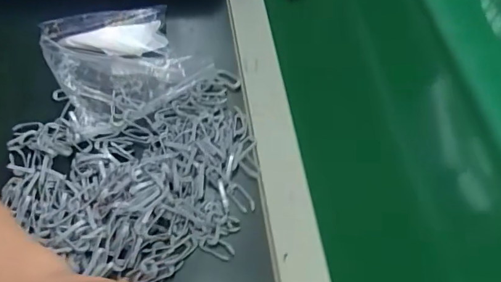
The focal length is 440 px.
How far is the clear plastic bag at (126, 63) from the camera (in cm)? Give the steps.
Opposite edges: (82, 132), (212, 63)
True span: about 15.5 cm
Span in the image = sqrt((212 - 82)^2 + (132 - 63)^2) = 147 px
Distance = focal length * true span / span in the image = 440 * 15.5 / 147 = 46.4 cm
